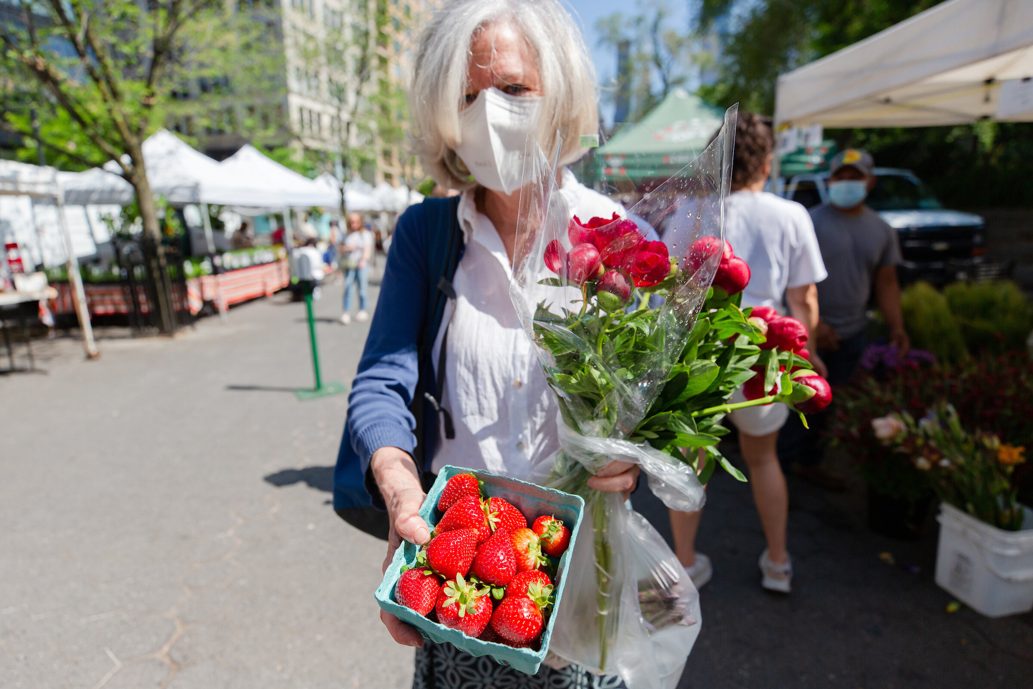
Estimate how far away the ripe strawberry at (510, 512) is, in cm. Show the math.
Opposite edges: (488, 499), (526, 526)
True span ≈ 8.4 cm
Apparent span = √((526 - 488)² + (526 - 499)²) = 47 px
Focal length ≈ 570 px
Distance from the camera = focal length · true span / apparent span = 570 · 8.4 / 47 = 101.9 cm
